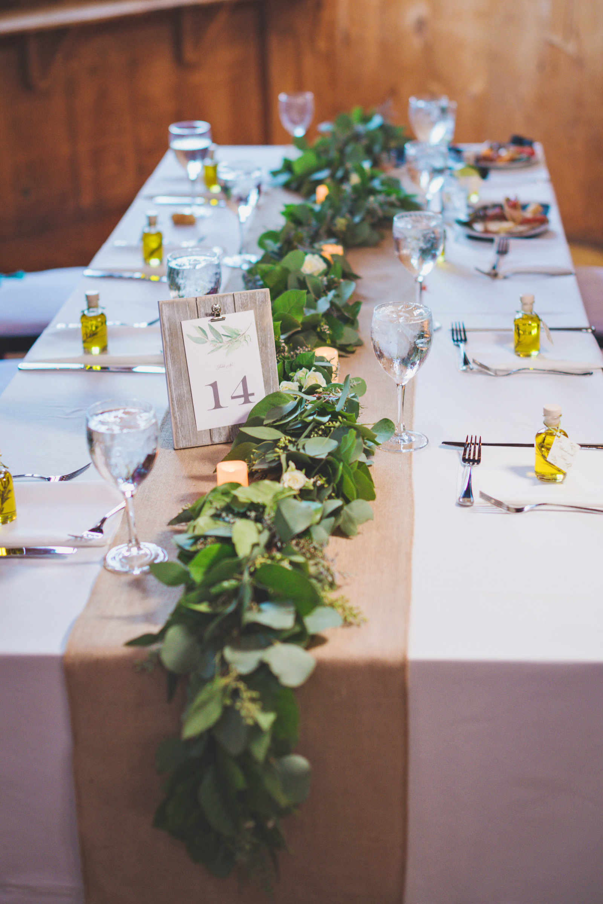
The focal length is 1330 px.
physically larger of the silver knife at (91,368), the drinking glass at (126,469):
The silver knife
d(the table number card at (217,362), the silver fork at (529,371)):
0.5m
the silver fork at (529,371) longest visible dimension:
0.2m
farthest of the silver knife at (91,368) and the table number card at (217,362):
The silver knife
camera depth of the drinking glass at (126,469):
1.5m
